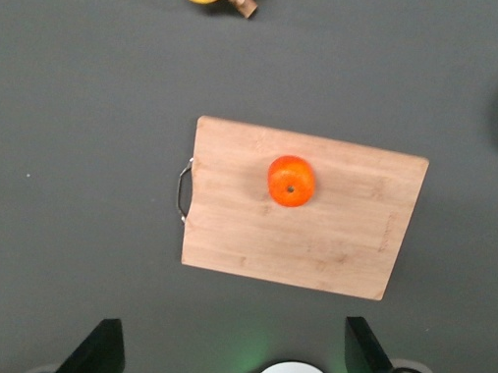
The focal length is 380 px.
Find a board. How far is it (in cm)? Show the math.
Location: (335, 235)
Opposite edges: (191, 189), (405, 229)
Apparent span = √((405 - 191)² + (229 - 189)²) = 218 px
Actual span ≈ 32.7 cm
Distance from the camera = focal length × actual span / apparent span = 380 × 32.7 / 218 = 57.0 cm
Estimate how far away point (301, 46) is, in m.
0.505
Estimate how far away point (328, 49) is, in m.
0.505
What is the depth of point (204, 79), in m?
0.527
